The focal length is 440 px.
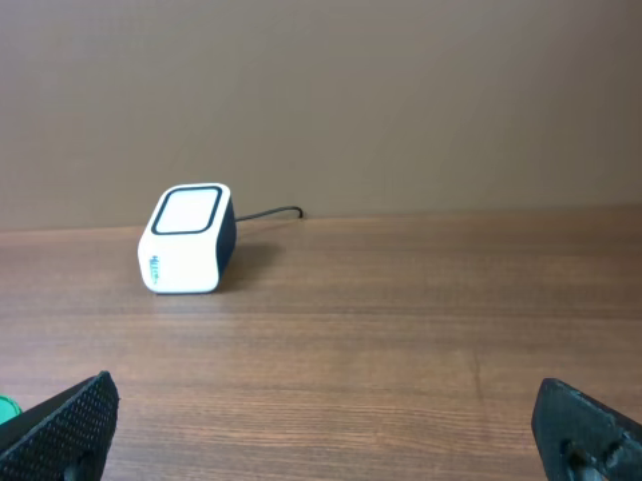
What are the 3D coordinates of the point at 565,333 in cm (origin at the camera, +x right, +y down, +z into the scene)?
(21.1, 8.0, 37.0)

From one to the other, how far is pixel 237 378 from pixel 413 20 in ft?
1.466

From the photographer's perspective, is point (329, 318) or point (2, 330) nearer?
point (329, 318)

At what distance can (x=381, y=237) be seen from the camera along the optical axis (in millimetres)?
570

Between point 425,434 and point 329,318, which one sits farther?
point 329,318

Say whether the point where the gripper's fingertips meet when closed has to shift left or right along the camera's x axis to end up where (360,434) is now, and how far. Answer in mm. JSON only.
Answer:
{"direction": "right", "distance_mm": 27}

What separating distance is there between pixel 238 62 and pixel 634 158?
0.532 metres

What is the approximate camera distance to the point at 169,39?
55.5cm

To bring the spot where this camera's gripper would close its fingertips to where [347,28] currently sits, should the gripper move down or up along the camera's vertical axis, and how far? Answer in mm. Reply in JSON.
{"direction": "up", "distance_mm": 293}

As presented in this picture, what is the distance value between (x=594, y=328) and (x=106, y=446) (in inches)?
15.80

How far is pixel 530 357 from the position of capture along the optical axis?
350 mm

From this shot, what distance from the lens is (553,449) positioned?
8.6 centimetres

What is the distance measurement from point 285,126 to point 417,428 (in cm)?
42.4

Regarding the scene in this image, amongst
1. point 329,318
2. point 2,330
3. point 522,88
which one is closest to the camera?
point 329,318

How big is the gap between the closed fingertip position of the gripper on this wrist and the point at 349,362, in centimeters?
28.0

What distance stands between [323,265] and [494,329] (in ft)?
0.686

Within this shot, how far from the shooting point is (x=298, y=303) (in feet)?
1.481

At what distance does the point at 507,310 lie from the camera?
40.6 centimetres

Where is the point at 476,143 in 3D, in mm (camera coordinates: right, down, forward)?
(208, -129, 574)

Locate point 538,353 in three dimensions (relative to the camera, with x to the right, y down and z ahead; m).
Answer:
(0.178, 0.092, 0.352)

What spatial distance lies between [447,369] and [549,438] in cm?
27.2

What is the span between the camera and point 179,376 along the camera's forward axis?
371 mm

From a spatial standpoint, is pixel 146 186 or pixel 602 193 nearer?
pixel 602 193

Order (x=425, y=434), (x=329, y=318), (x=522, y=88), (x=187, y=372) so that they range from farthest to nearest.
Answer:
(x=522, y=88), (x=329, y=318), (x=187, y=372), (x=425, y=434)

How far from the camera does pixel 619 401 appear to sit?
302mm

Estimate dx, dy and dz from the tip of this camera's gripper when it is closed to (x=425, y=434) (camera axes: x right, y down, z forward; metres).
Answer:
(0.071, 0.098, 0.200)

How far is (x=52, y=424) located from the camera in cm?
7.4
